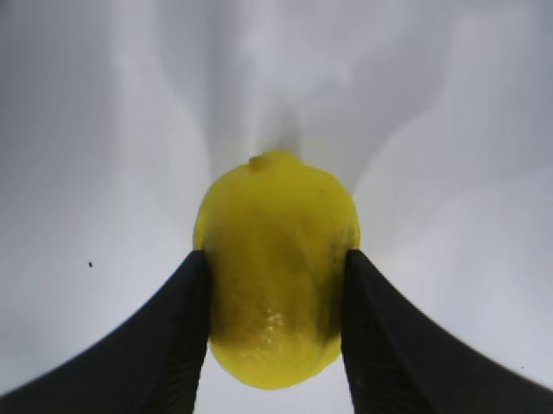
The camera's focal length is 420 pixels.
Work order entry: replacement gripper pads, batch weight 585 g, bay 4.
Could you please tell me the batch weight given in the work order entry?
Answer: The batch weight is 585 g.
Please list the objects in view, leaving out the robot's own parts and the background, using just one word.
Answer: Lemon
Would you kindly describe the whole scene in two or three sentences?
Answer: A yellow, lemon-like object with a small nub at its top is in the middle of the view, between two black gripper fingers reaching in from the bottom. The background is a pale whitish-grey surface with soft shadows. A tiny dark speck can be seen on the left.
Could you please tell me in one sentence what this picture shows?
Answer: A rounded yellow object that looks like a lemon sits between two dark gripper fingers above a pale surface.
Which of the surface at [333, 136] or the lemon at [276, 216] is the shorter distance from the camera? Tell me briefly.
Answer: The nearer one is the lemon at [276, 216].
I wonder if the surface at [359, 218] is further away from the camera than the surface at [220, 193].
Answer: Yes
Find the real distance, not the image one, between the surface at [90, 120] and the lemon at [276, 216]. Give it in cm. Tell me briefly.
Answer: Roughly 8.0 cm in a straight line.
